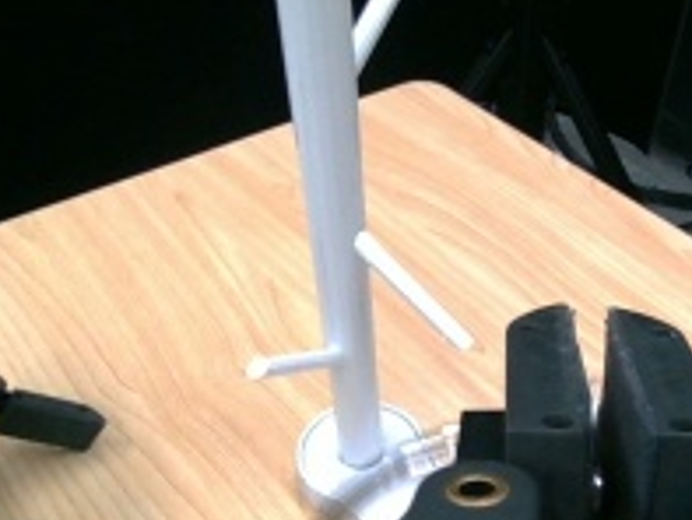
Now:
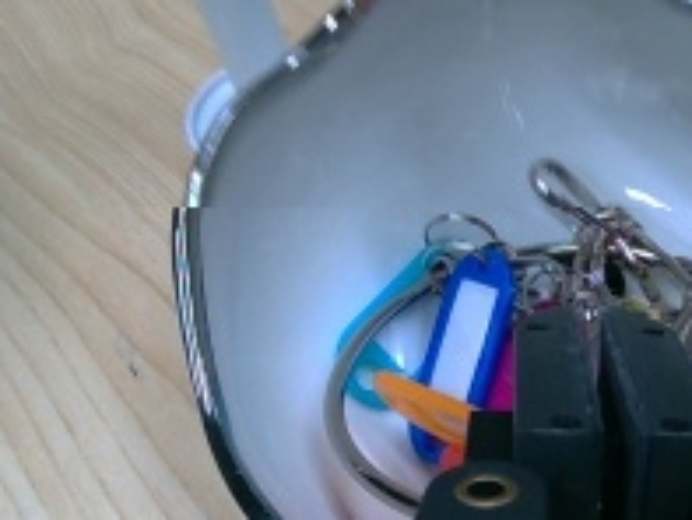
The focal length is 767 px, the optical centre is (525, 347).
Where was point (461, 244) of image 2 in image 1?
out of view
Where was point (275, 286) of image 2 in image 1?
out of view
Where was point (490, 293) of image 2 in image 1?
out of view
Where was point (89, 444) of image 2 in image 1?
out of view
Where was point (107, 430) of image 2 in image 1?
out of view
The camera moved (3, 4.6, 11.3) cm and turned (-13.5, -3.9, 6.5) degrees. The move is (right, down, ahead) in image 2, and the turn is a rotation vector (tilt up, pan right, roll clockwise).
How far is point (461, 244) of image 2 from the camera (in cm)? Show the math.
Match in image 1: out of view, so can't triangulate
Depth: about 17.7 cm
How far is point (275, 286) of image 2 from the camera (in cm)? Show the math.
Match in image 1: out of view, so can't triangulate
Depth: about 14.5 cm
